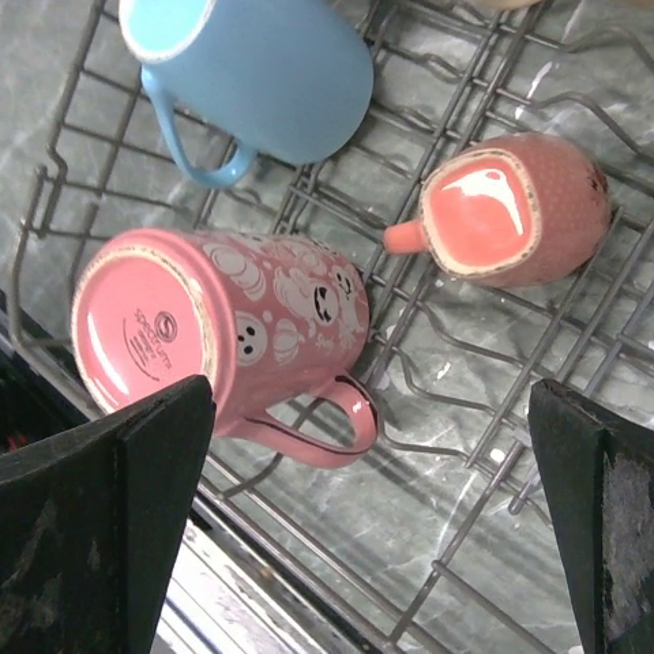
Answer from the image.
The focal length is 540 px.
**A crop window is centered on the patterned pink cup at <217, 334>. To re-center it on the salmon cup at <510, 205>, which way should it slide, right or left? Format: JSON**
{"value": "right"}

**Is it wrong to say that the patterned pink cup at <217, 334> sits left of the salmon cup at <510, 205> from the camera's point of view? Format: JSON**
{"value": "no"}

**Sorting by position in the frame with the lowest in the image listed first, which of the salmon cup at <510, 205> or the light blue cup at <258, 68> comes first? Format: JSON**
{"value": "the salmon cup"}

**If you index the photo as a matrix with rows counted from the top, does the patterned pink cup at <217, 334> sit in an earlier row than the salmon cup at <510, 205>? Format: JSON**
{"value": "no"}

